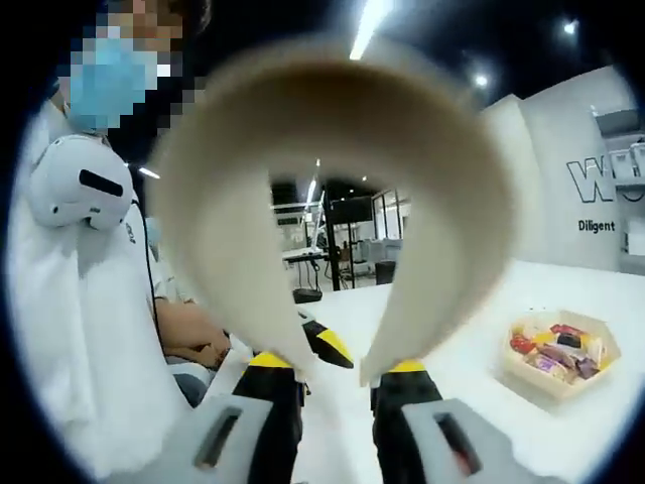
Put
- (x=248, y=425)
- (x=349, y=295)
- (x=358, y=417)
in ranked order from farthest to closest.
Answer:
(x=349, y=295) → (x=358, y=417) → (x=248, y=425)

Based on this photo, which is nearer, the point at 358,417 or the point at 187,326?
the point at 358,417

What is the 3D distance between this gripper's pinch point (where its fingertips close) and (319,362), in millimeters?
190

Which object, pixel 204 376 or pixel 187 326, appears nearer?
pixel 187 326

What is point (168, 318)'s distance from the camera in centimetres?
23.6

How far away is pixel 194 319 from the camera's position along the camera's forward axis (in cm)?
25.1

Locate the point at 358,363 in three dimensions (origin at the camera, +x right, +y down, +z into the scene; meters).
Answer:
(0.034, 0.157, 0.269)

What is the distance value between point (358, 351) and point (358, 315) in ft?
0.528

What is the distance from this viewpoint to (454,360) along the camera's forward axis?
0.232 metres

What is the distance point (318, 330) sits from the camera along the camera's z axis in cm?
24.3

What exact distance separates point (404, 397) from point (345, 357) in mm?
173

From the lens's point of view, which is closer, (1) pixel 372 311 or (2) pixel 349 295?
(1) pixel 372 311

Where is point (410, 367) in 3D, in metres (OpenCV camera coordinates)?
(0.034, 0.051, 0.080)

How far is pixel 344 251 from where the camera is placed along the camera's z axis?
3911 millimetres

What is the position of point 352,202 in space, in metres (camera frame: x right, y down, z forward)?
(0.234, -0.652, 2.698)

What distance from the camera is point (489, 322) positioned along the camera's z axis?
1.011 feet

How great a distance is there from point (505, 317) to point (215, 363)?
1.752 feet

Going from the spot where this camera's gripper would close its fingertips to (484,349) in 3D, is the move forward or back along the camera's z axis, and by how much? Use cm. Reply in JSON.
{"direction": "forward", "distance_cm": 10.5}

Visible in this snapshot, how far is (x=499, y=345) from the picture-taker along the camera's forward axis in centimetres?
22.7

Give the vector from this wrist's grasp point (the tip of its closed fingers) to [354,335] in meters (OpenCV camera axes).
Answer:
(0.025, 0.096, 0.238)

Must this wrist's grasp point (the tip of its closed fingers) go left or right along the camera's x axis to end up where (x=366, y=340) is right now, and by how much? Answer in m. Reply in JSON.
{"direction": "right", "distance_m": 0.044}

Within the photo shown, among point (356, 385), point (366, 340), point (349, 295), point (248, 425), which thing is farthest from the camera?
point (349, 295)

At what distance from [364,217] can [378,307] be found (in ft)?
7.566

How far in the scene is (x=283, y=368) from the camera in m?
0.079

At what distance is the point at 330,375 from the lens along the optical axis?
247 mm

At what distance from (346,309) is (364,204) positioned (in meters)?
2.352
